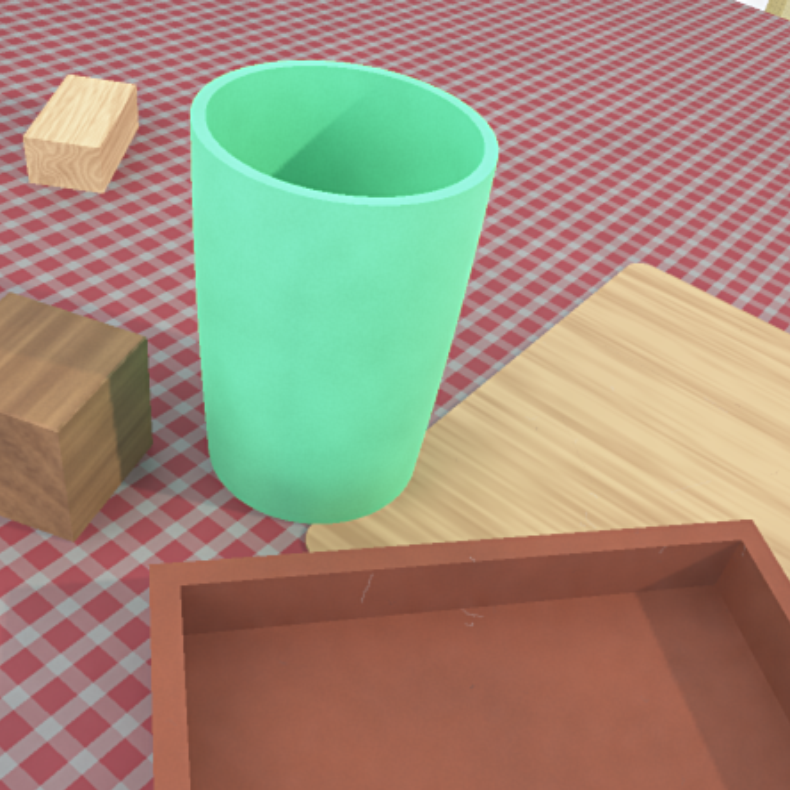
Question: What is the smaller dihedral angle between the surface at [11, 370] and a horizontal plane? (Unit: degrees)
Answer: 0 deg

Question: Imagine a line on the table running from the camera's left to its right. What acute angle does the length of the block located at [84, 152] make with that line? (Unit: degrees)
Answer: 88 deg

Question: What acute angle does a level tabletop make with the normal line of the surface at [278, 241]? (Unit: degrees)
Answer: 1 deg

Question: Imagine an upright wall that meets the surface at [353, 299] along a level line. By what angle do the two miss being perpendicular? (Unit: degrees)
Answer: 89 deg

